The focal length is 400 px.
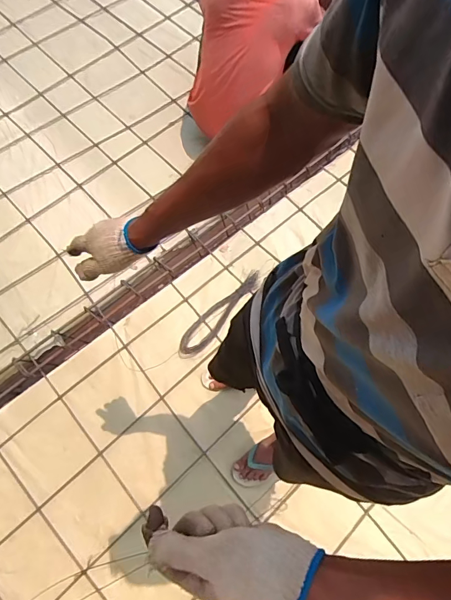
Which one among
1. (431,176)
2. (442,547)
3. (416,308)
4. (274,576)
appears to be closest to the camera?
(431,176)

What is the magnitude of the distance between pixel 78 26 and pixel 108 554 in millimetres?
2220

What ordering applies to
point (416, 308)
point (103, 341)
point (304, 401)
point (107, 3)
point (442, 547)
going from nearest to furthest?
point (416, 308) < point (304, 401) < point (442, 547) < point (103, 341) < point (107, 3)

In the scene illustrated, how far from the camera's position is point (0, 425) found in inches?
50.09

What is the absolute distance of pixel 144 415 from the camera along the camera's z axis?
135.2 cm

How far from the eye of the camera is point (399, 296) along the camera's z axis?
0.25 metres

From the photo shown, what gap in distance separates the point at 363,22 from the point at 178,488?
1.29 metres

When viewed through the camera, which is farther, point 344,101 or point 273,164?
point 273,164

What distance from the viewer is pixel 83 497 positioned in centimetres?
122.4

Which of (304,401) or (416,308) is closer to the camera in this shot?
(416,308)

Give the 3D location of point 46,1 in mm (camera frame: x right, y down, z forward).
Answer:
(-832, -1387, 1904)

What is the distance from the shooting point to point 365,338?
292mm

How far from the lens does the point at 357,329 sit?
30.1cm

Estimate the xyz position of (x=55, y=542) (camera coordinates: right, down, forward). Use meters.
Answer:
(-0.507, 0.724, 1.160)

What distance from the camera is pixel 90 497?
122.7 centimetres

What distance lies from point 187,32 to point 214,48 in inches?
35.15

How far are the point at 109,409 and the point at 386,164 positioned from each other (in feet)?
4.25

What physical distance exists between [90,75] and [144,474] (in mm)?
1647

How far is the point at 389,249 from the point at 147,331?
128.8cm

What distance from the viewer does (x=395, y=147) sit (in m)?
0.23

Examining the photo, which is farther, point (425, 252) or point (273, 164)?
point (273, 164)

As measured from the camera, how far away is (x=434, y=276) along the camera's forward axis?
217 millimetres

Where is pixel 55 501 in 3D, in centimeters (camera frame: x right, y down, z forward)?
(-52.4, 62.2, 120.3)
